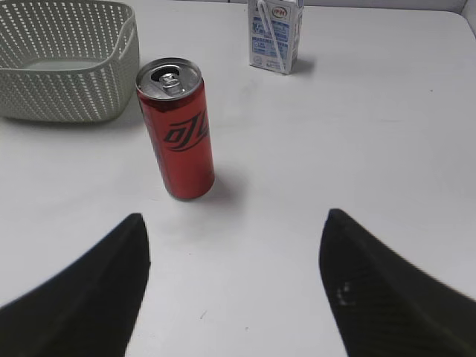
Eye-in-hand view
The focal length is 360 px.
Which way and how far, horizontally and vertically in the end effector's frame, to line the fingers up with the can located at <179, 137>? Left 0.045m; down 0.034m.
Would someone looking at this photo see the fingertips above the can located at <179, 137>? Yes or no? No.
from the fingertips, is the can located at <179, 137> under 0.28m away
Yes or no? Yes.
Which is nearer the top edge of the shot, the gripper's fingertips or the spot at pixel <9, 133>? The spot at pixel <9, 133>.
